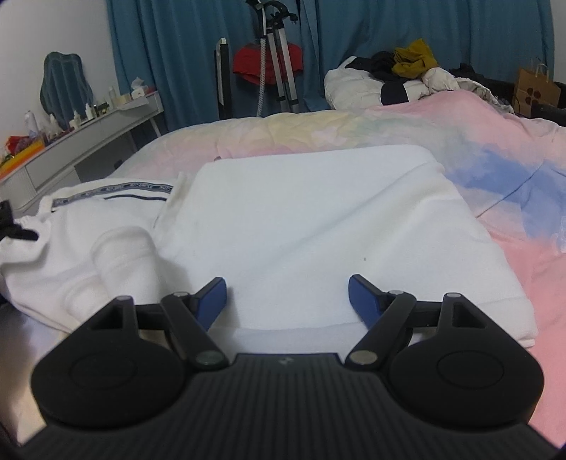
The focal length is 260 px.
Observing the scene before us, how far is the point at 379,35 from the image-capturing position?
1.159 meters

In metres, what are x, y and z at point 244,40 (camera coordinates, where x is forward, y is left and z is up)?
(1.315, 0.265, 1.122)

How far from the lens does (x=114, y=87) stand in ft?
5.011

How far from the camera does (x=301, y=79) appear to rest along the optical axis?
1.395 m

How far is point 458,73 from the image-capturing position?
37.71 inches

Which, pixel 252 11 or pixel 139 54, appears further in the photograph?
pixel 139 54

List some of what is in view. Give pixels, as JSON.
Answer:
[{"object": "white trousers", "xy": [318, 226]}]

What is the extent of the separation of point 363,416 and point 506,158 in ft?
1.402

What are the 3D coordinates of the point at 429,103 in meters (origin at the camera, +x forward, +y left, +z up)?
(0.478, -0.309, 0.266)

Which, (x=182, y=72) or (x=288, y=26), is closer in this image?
(x=288, y=26)

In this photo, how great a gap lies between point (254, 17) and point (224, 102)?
0.670m

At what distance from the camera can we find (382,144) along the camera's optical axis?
15.35 inches

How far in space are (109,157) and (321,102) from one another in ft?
5.006

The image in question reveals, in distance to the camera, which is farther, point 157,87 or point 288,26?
point 157,87

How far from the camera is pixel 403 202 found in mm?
174

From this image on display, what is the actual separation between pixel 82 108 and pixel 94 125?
1.832ft

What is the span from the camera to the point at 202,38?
51.94 inches

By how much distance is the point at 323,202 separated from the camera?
199mm
